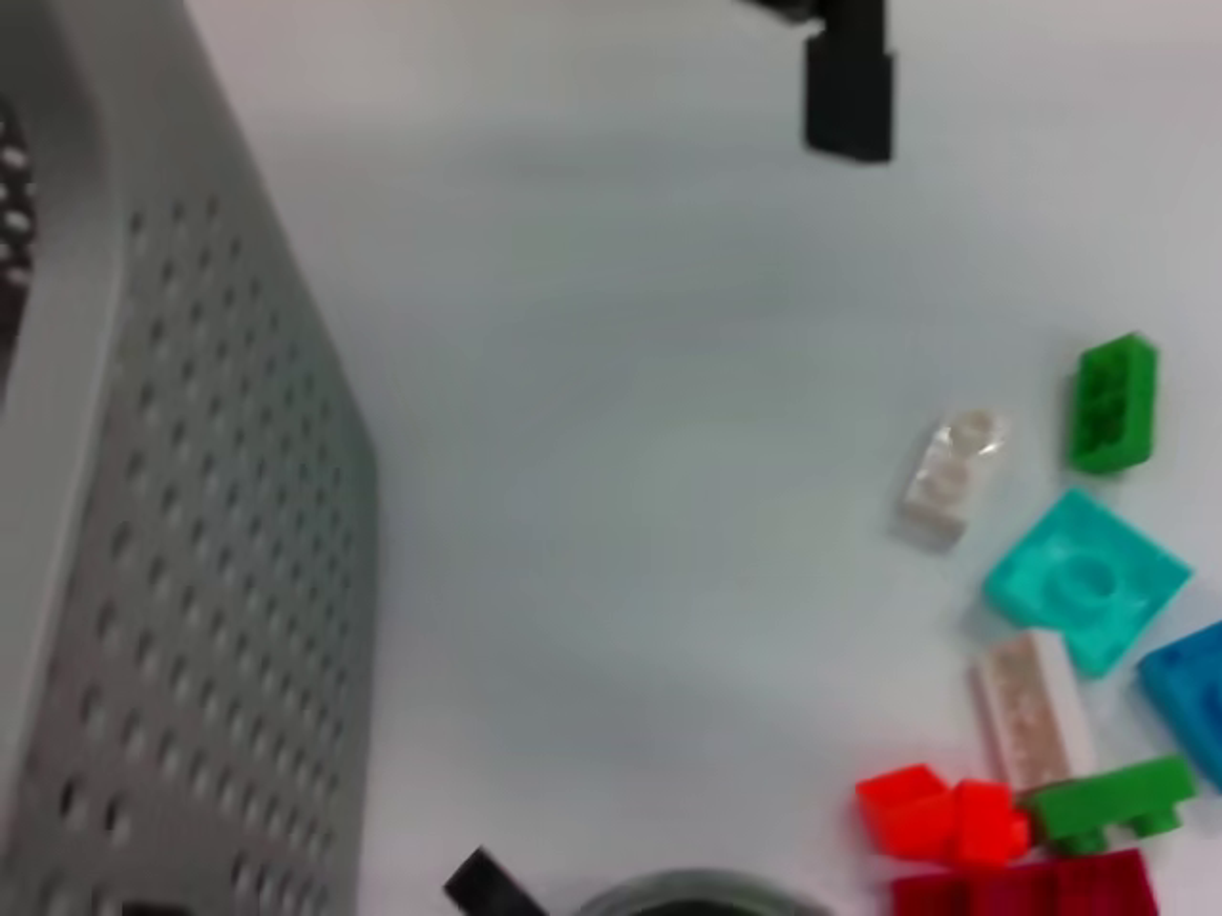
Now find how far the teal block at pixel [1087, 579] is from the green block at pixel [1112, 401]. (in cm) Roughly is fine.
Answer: It comes to 5cm.
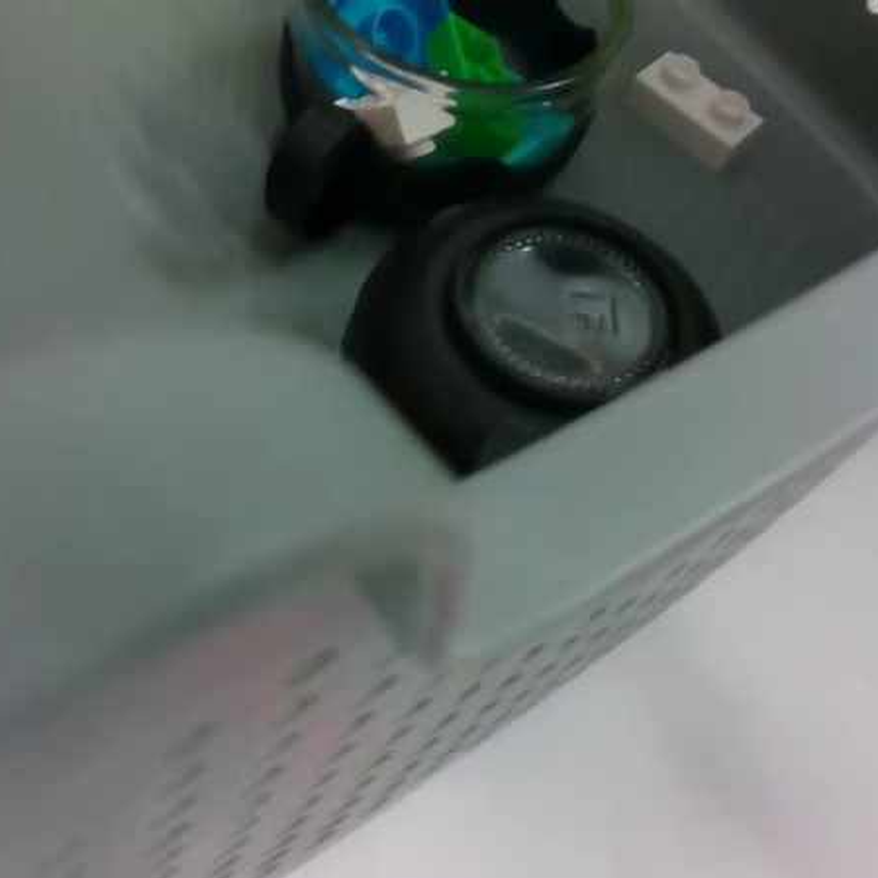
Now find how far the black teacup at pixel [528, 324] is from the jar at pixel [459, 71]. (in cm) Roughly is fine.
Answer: It comes to 8cm.
